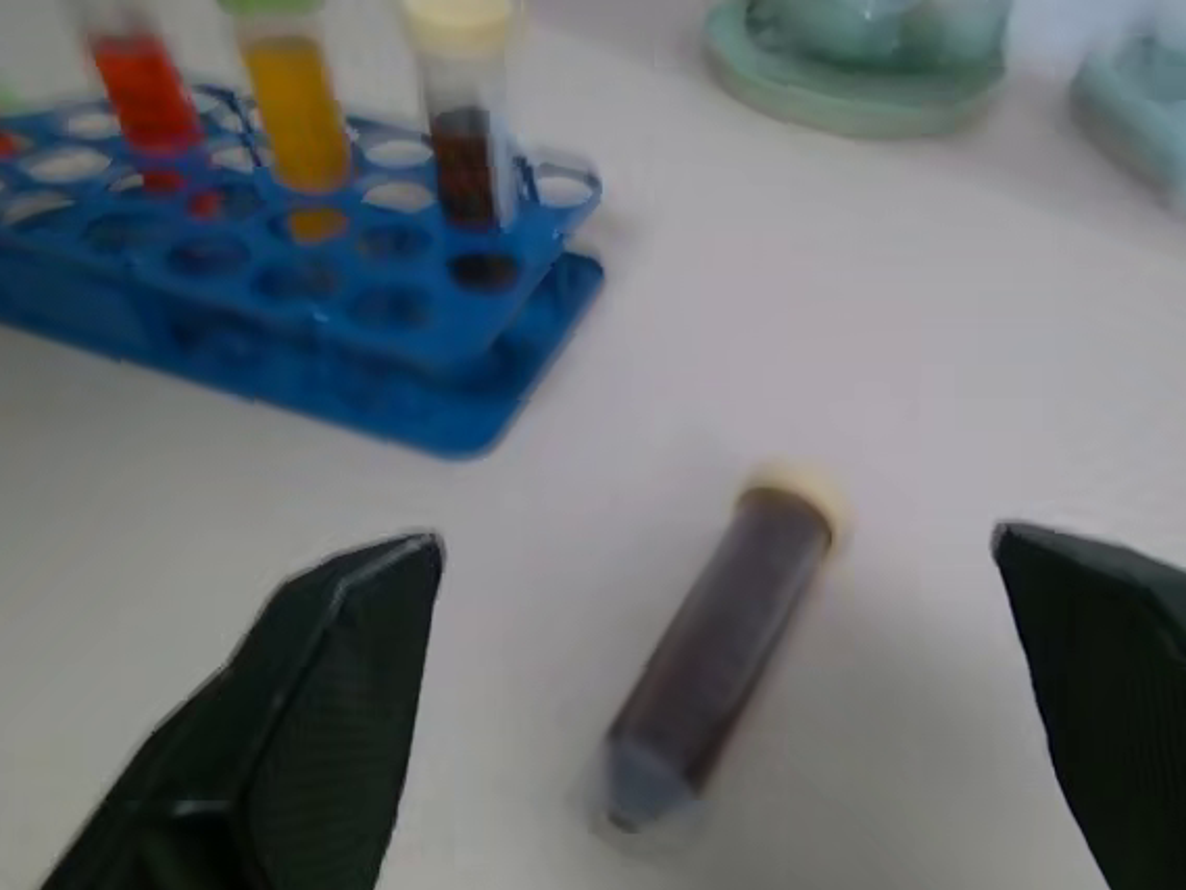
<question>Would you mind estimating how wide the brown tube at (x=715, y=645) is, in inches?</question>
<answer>It's about 1.0 inches across.</answer>
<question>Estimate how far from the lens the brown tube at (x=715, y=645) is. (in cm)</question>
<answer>20.2 centimetres.</answer>
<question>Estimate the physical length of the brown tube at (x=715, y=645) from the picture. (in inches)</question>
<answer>4.1 inches or so.</answer>
